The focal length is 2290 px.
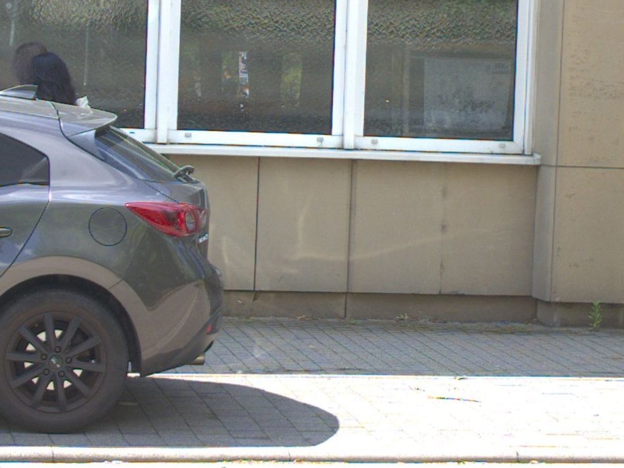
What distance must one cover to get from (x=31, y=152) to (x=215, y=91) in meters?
5.29

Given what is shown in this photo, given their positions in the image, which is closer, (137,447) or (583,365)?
(137,447)

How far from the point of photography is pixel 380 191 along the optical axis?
14174 mm

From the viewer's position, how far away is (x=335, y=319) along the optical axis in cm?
1422

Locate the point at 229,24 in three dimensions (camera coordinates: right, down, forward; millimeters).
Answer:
(-503, -1277, 14034)

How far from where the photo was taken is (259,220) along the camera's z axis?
14060 millimetres

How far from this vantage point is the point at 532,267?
14380mm

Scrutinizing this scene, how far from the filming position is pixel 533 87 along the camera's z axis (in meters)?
15.6

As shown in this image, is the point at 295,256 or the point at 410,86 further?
the point at 410,86

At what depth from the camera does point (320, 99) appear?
1509 centimetres

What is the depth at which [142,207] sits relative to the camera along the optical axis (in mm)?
10019

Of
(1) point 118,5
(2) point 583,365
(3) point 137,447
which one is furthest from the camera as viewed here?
(1) point 118,5

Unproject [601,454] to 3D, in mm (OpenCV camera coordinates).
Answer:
(1265, 957, 10060)

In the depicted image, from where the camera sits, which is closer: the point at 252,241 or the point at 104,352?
the point at 104,352

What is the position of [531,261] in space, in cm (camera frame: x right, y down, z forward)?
(137, 17, 1438)

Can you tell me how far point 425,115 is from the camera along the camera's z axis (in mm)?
15280

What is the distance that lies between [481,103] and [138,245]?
5.89 m

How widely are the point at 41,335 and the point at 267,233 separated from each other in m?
4.32

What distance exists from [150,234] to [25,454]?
109cm

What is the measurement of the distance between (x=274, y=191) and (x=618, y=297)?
2.21 meters

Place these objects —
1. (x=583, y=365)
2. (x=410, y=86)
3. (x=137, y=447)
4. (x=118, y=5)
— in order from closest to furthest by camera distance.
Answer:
(x=137, y=447) < (x=583, y=365) < (x=118, y=5) < (x=410, y=86)

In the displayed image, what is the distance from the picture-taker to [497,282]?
14.3m

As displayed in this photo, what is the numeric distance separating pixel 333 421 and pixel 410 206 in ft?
12.4
